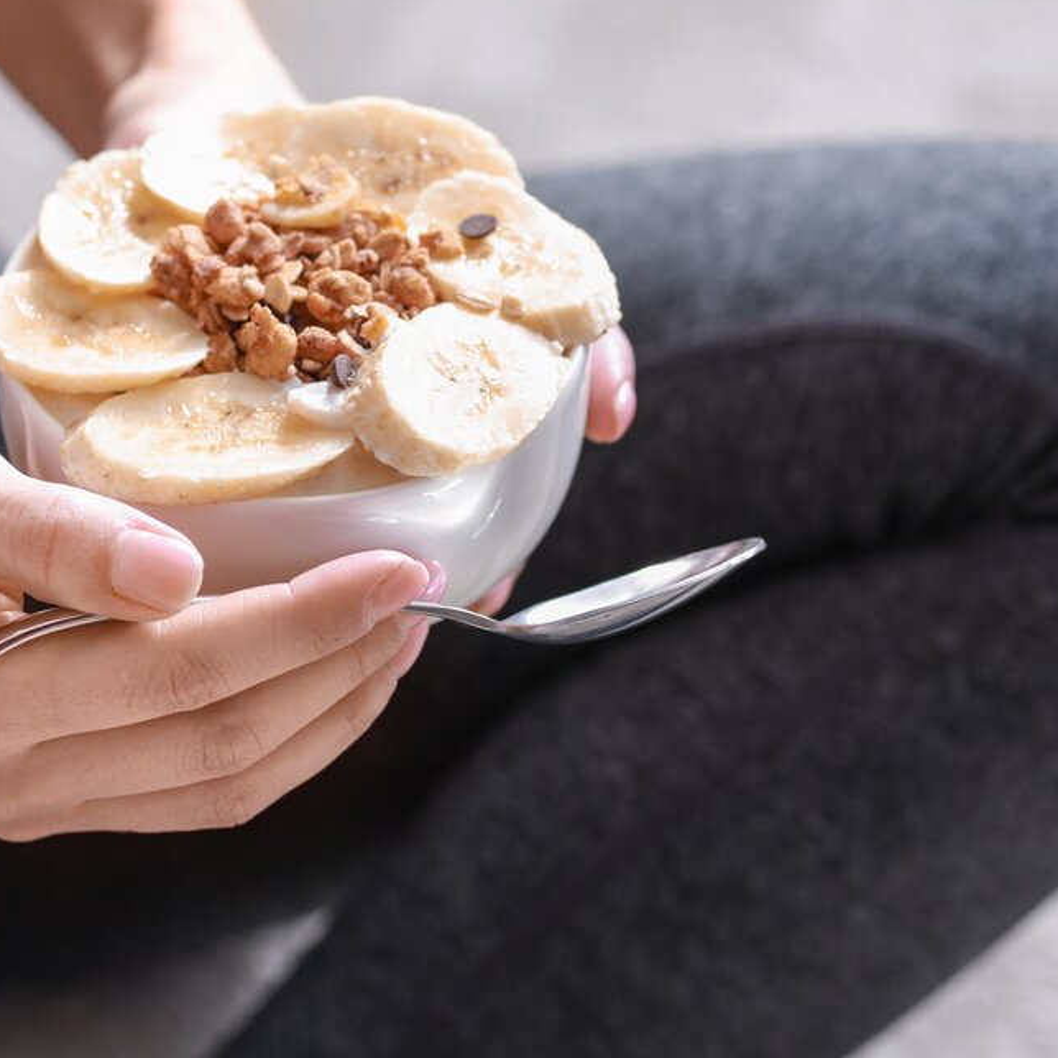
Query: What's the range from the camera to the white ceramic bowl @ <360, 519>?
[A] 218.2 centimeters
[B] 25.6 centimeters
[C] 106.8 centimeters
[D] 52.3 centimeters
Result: D
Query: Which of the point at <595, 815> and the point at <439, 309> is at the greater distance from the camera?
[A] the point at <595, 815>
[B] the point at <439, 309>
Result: A
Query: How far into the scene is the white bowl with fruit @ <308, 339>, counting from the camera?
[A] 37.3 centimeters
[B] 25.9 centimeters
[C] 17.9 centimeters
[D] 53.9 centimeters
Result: D
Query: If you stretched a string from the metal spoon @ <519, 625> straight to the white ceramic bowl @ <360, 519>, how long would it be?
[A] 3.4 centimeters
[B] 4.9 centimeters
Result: B
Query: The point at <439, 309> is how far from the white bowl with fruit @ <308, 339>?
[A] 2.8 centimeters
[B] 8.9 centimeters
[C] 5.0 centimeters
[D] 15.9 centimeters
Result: A
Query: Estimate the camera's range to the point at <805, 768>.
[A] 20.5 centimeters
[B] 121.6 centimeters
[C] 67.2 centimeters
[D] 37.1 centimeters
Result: C
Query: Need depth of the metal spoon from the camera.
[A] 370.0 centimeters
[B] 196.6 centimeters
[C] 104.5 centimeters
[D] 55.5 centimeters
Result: D
